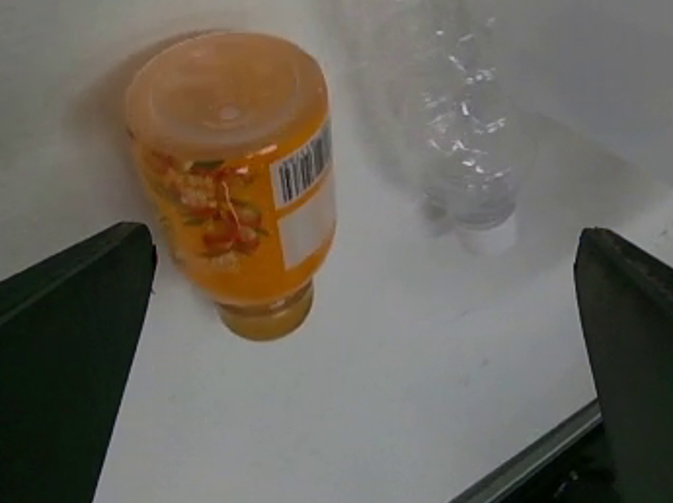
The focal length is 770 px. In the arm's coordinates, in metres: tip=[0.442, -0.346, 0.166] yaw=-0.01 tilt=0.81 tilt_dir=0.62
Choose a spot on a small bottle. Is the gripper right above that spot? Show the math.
Small bottle: at (227, 110)
Where the gripper would land: (85, 61)
Gap right in the picture ≈ 0.022 m
Gap up in the picture ≈ -0.007 m
Picture right, in the arm's axes = (cos(yaw), sin(yaw)) = (cos(-0.01), sin(-0.01)) = (1.000, -0.010)
Picture up, in the arm's axes = (-sin(yaw), cos(yaw)) = (0.010, 1.000)
Move = gap right × picture right + gap up × picture up = 0.022 × (1.000, -0.010) + (-0.007) × (0.010, 1.000) = (0.022, -0.007) m
Target = tip + move = (0.442, -0.346) + (0.022, -0.007) = (0.464, -0.353) m
Distance to move = √(0.022² + (-0.007)²) = 0.023 m
Lined up (within 0.02 m)? 0.023 ≥ 0.02, so no
